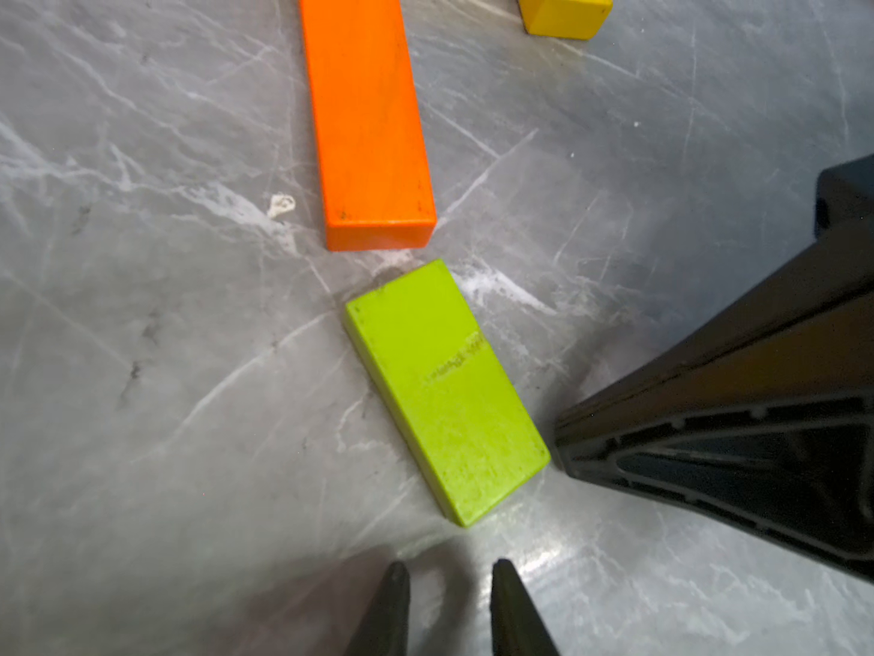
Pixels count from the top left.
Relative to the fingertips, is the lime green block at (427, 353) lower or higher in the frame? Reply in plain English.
The lime green block at (427, 353) is higher in the frame.
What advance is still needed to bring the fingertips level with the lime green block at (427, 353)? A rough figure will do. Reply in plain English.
About 27 millimetres, forward only.
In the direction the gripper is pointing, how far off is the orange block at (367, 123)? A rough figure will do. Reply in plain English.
About 60 millimetres along the axis.
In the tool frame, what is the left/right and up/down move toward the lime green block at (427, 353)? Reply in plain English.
Shift 7 millimetres left and 42 millimetres up.
